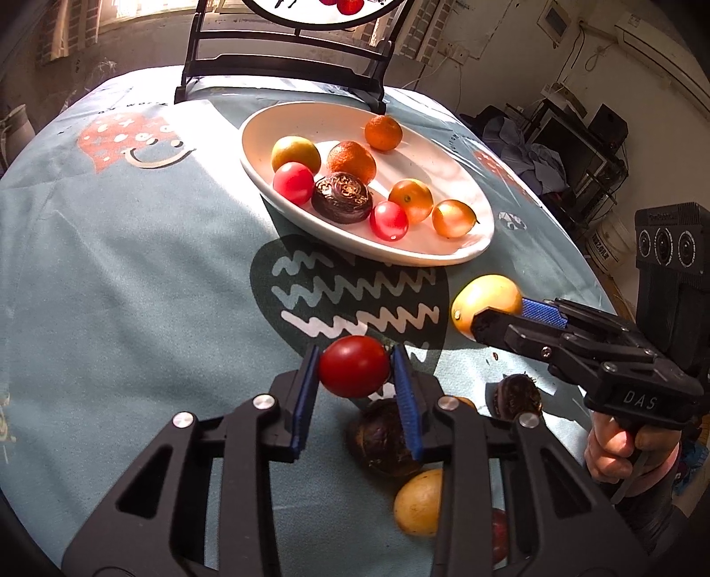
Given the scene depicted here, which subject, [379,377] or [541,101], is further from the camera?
[541,101]

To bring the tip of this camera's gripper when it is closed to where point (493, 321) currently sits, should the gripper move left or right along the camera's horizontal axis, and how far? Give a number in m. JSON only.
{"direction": "right", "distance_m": 0.066}

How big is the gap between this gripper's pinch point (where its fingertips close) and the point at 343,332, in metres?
0.029

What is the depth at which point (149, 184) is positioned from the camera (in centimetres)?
16.6

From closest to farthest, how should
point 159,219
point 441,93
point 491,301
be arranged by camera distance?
point 491,301
point 159,219
point 441,93

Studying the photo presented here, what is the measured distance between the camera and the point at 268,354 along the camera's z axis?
0.134m

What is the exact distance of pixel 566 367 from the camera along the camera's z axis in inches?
3.39

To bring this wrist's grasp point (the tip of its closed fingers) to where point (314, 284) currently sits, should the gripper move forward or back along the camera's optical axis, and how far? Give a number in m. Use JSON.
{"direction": "forward", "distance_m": 0.038}

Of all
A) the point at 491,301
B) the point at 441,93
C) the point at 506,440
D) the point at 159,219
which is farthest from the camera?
the point at 441,93

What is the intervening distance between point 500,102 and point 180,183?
63.25 inches

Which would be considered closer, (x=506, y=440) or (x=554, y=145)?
(x=506, y=440)

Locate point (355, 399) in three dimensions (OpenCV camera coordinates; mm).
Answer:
(0, 62, 135)

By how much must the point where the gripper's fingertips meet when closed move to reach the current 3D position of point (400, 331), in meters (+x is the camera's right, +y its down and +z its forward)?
(0.029, -0.003, 0.041)

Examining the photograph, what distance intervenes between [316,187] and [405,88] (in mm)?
1121

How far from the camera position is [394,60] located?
836 mm

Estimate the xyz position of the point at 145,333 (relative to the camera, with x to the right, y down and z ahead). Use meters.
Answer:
(-0.112, 0.027, 0.112)

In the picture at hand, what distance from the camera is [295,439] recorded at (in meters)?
0.068

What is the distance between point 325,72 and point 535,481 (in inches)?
21.80

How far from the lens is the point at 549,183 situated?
85.8 centimetres

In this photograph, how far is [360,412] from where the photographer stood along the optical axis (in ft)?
0.431

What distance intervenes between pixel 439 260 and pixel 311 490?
5.97 inches

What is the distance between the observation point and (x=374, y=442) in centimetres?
10.4

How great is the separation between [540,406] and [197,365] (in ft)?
0.693

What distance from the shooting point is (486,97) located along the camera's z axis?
3.552ft

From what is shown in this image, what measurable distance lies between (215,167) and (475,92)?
143.3 cm

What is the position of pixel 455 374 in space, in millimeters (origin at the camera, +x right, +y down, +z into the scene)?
(66, 61, 165)

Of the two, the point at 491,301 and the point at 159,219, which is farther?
the point at 159,219
